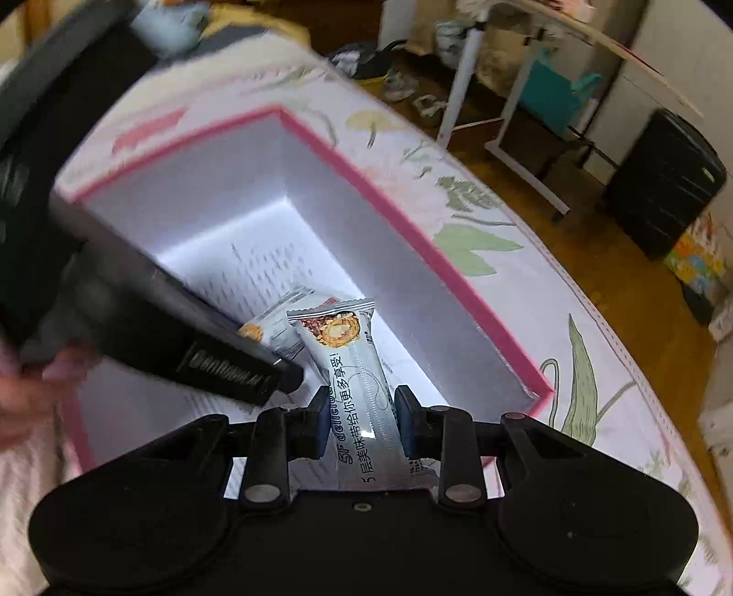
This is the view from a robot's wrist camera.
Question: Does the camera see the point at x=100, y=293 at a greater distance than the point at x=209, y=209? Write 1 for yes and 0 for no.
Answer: 0

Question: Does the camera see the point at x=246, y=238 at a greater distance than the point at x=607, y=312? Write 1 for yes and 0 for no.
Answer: 0

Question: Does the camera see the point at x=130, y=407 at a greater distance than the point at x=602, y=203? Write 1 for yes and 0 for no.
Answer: 0

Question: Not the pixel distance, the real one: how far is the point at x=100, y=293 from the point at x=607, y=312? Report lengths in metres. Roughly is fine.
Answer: Approximately 1.15 m.

